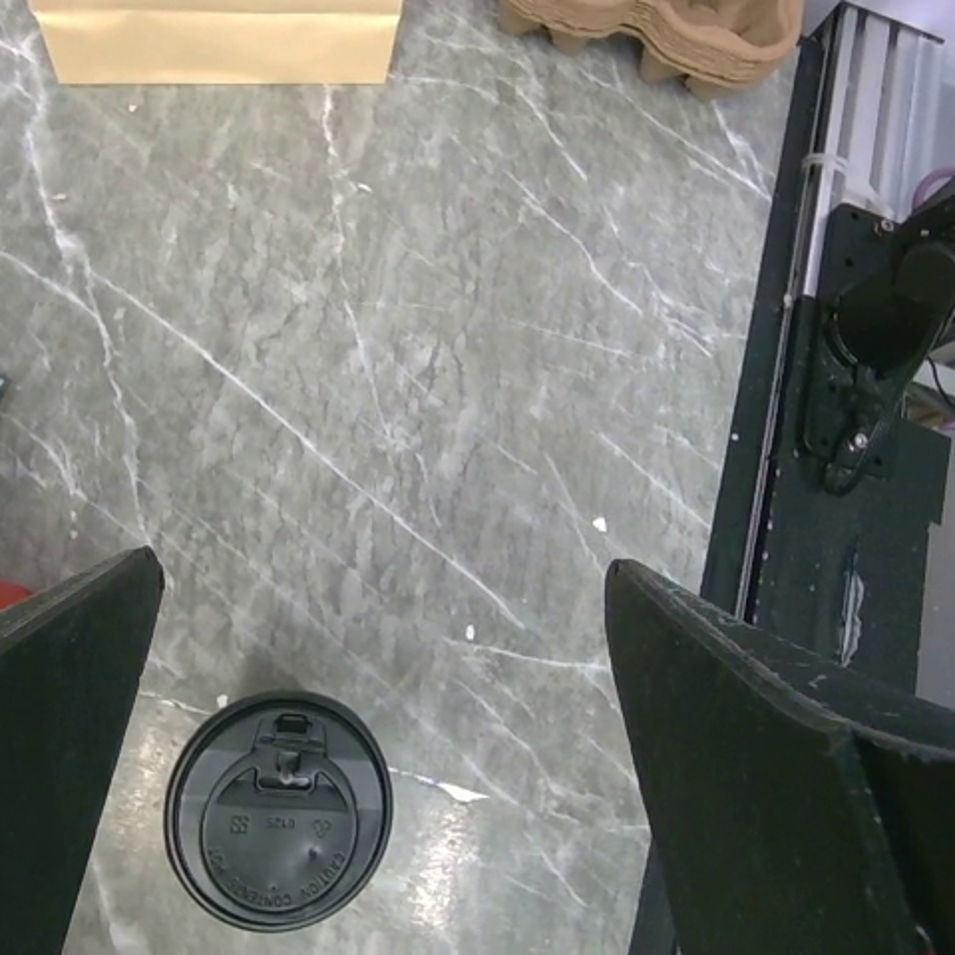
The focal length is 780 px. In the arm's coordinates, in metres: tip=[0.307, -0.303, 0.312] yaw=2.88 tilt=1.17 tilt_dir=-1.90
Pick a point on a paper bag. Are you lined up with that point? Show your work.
Paper bag: pixel (104, 40)
Where the gripper would land if lowered vertically: (314, 661)
Gap right in the image ≈ -0.145 m
Gap up in the image ≈ 0.351 m
Image right, in the arm's axes = (cos(yaw), sin(yaw)) = (cos(2.88), sin(2.88)) = (-0.966, 0.259)
Image up, in the arm's axes = (-sin(yaw), cos(yaw)) = (-0.259, -0.966)
Move = gap right × image right + gap up × image up = -0.145 × (-0.966, 0.259) + 0.351 × (-0.259, -0.966) = (0.049, -0.377) m
New position = tip + move = (0.307, -0.303) + (0.049, -0.377) = (0.356, -0.680) m
Distance to move = √(0.049² + (-0.377)²) = 0.380 m
Lined up (within 0.02 m)? 0.380 ≥ 0.02, so no
